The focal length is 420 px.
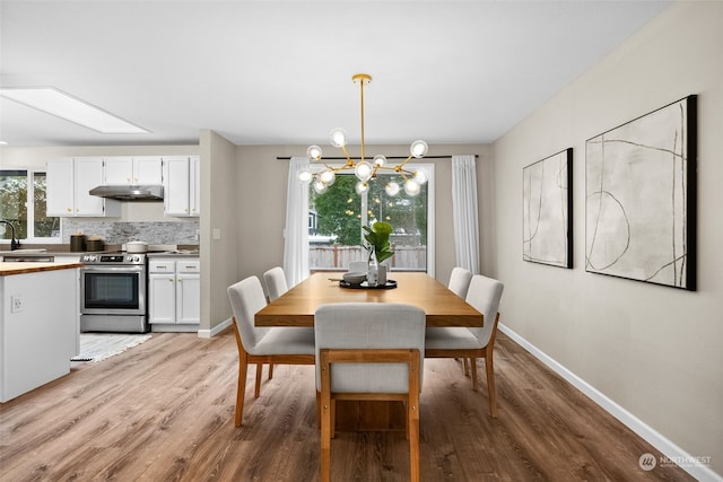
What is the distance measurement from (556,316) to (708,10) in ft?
7.85

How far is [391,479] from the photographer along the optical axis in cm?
198

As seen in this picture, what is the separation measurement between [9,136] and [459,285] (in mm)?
5674

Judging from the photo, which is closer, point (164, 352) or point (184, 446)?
point (184, 446)

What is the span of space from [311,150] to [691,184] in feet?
7.70

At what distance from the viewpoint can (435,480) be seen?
1977 millimetres

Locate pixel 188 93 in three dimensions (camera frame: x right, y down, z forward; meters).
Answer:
(-1.50, -1.28, 3.59)

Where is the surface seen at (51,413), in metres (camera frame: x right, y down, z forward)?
(-2.03, 1.13, 2.72)

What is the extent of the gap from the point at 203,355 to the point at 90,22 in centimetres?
288

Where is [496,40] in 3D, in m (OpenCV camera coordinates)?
(0.85, -1.26, 2.61)

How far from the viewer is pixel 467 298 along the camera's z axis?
9.96ft

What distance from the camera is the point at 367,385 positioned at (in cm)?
192

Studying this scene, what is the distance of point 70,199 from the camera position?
17.6ft

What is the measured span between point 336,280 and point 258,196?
2588mm

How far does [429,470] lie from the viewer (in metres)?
2.06

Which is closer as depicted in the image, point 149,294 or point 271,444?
point 271,444

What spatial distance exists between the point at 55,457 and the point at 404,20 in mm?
3048

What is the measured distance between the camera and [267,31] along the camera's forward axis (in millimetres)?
2510

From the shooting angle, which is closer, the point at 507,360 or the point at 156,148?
the point at 507,360

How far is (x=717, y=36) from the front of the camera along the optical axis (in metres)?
1.90

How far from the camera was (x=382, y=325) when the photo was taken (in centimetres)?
185

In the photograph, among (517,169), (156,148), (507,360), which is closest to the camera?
(507,360)

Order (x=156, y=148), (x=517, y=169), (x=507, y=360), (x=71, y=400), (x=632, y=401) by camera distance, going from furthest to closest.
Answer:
(x=156, y=148), (x=517, y=169), (x=507, y=360), (x=71, y=400), (x=632, y=401)
